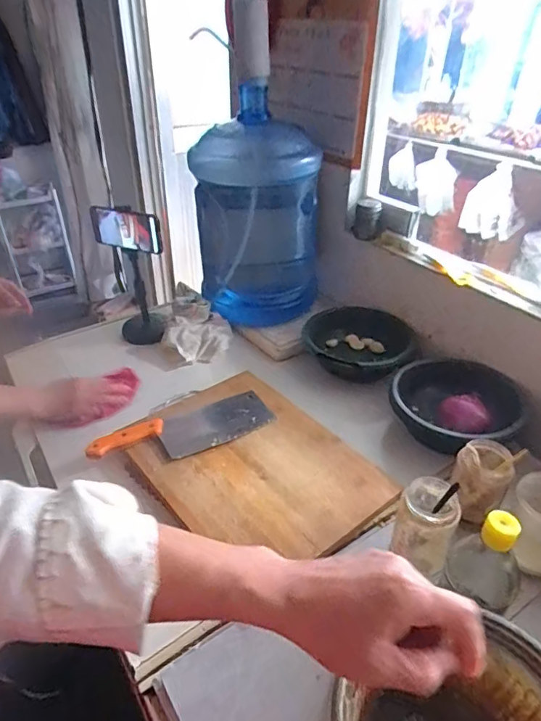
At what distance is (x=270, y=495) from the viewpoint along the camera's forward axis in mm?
708

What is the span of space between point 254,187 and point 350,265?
0.28 meters

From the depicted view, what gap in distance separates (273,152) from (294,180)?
7.0 cm

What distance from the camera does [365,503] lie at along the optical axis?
2.286 ft

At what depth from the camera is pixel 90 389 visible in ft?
2.85

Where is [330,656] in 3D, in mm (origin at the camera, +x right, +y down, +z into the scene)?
(37, 183, 309)

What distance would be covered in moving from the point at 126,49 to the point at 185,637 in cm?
206.7

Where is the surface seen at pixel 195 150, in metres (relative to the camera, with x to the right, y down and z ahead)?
(-0.156, -0.437, 1.040)

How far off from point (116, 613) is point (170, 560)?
0.04 metres

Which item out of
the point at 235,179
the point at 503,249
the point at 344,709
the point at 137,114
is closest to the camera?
the point at 344,709

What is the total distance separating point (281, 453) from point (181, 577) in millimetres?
458

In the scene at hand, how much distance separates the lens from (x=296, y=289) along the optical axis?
3.519 feet

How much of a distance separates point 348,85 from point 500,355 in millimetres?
648

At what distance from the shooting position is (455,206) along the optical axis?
7.903 ft

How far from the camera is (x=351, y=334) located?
1057mm

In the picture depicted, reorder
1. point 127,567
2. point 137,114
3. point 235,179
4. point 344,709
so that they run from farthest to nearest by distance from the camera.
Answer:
point 137,114
point 235,179
point 344,709
point 127,567

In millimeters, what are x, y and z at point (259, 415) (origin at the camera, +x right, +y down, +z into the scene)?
(-18, 94, 843)

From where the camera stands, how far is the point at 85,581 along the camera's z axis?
30.6 centimetres

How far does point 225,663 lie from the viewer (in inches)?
21.42

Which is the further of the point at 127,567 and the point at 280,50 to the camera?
the point at 280,50

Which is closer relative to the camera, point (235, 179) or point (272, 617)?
point (272, 617)

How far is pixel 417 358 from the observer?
36.21 inches

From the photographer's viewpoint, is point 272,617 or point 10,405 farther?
point 10,405
